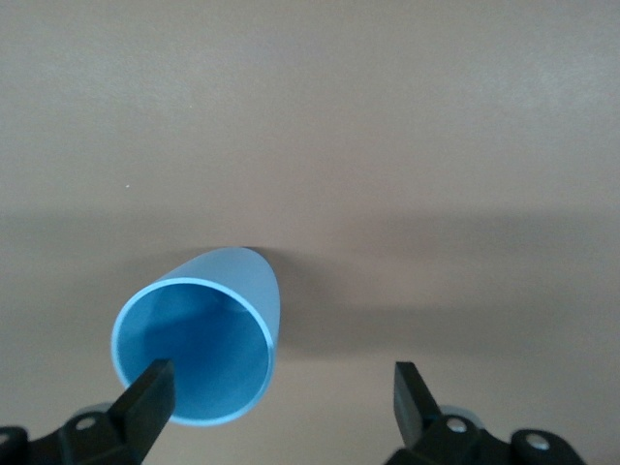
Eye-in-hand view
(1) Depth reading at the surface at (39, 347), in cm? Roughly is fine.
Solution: 30 cm or so.
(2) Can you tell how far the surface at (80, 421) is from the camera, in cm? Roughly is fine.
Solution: It's about 10 cm away.
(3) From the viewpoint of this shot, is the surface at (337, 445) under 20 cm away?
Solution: No
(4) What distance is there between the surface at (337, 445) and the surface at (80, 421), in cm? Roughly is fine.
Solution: The distance is about 25 cm.
